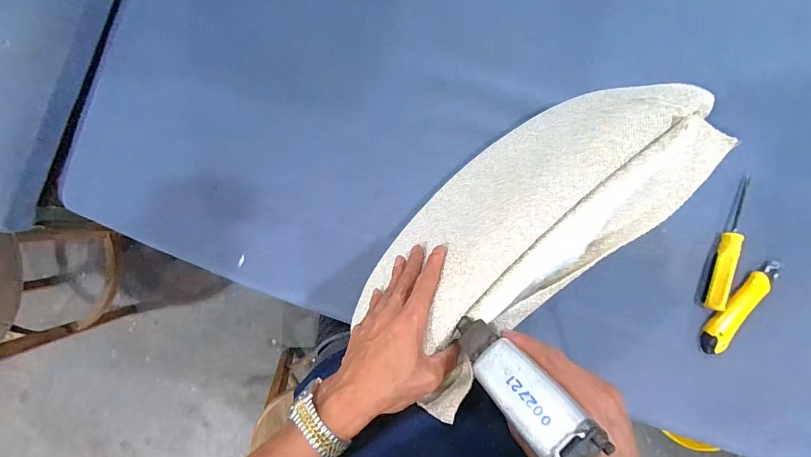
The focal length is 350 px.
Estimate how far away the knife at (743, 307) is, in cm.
52.3
